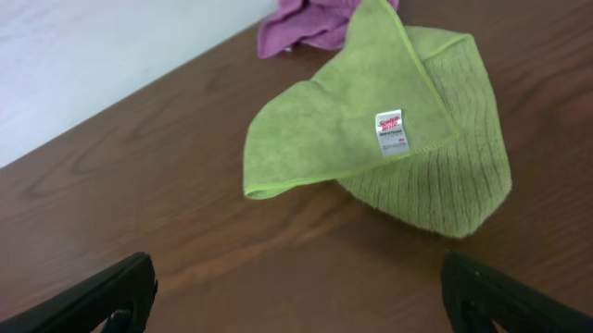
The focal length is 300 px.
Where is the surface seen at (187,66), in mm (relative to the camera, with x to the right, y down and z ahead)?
(-164, -154, 463)

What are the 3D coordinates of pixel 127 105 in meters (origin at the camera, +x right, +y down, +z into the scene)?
(-0.261, -0.093, 0.470)

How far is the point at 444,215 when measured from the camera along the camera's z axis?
21.2 centimetres

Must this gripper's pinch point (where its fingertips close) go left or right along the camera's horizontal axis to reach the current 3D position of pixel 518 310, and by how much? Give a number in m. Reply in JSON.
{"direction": "right", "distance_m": 0.048}

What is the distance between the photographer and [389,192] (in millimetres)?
234

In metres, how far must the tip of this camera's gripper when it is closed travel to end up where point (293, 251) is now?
0.159

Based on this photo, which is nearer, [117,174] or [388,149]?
[388,149]

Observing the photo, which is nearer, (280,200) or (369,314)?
(369,314)

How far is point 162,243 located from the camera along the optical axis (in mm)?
305

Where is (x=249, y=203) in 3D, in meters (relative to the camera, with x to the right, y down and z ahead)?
(-0.042, 0.037, 0.290)

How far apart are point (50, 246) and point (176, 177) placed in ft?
0.614

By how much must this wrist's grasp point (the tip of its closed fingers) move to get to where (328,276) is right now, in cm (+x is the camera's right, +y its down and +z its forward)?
(2.7, 5.0, 13.4)

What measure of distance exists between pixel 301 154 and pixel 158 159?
8.19 inches

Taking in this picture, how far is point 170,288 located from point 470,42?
1.183 ft

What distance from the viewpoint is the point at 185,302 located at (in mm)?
263

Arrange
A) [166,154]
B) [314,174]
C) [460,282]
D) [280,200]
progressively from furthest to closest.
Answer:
[166,154]
[280,200]
[314,174]
[460,282]

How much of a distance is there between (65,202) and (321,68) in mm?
379

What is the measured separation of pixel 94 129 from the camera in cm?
47.3

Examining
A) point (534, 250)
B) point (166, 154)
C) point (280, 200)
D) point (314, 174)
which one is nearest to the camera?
point (534, 250)

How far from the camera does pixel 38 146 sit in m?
0.518

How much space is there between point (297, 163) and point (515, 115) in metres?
0.178

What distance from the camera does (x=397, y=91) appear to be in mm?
265

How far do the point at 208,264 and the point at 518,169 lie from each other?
0.858 feet

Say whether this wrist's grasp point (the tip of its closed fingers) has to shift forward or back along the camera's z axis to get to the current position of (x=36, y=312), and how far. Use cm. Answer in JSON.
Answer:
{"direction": "back", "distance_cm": 3.5}

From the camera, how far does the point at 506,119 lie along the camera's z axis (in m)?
0.237

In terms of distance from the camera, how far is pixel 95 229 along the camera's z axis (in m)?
0.353

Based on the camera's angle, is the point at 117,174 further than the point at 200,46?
No
